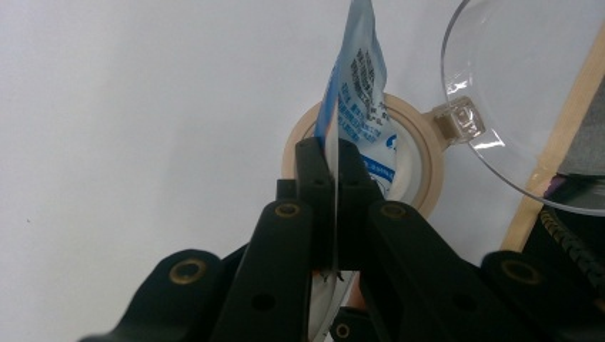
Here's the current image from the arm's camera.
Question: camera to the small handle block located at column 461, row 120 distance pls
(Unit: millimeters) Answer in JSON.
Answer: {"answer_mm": 132}

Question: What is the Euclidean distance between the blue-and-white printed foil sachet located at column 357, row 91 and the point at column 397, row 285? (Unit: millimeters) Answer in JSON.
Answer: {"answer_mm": 72}

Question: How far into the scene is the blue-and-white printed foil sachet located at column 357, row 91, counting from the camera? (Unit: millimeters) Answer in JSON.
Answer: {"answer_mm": 112}

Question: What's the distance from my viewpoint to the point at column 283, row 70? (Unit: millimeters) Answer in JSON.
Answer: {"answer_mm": 245}

